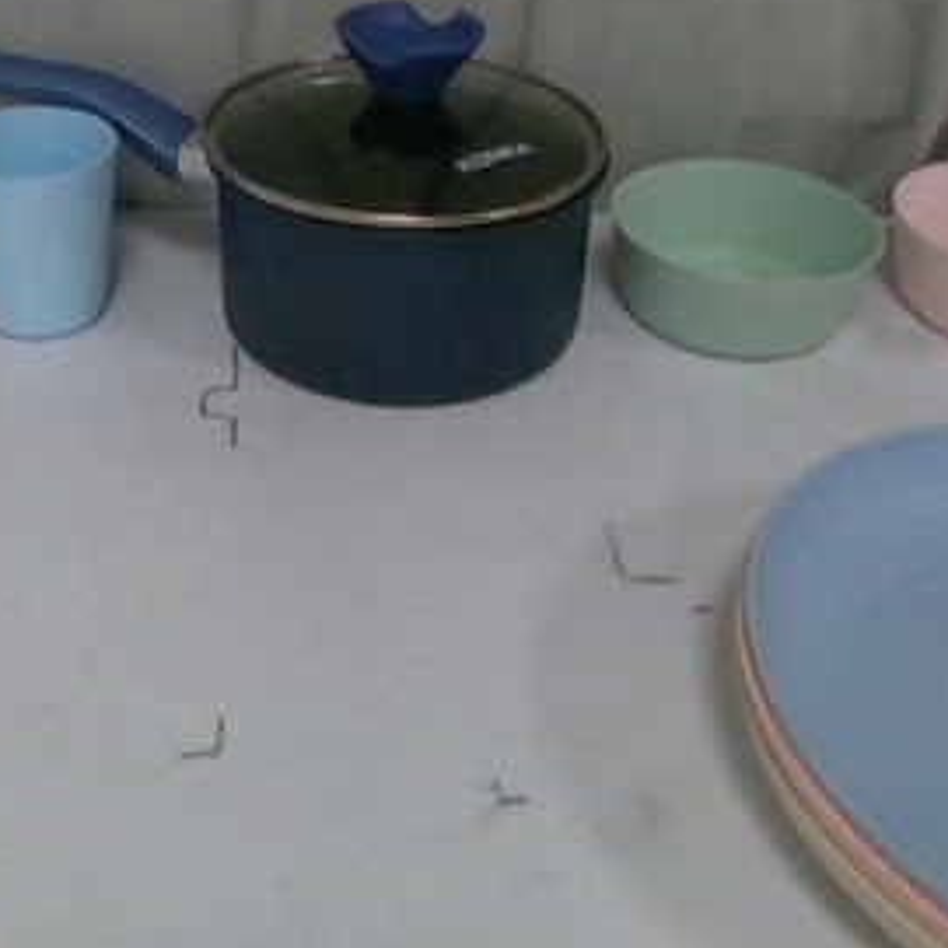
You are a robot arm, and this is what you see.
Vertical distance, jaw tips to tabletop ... 0.26 m.
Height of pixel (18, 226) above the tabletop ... 0.06 m.
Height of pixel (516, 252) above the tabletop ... 0.07 m.
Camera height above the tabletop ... 0.33 m.
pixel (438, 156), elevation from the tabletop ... 0.09 m.
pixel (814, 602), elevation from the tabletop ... 0.02 m.
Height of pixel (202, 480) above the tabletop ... 0.00 m.
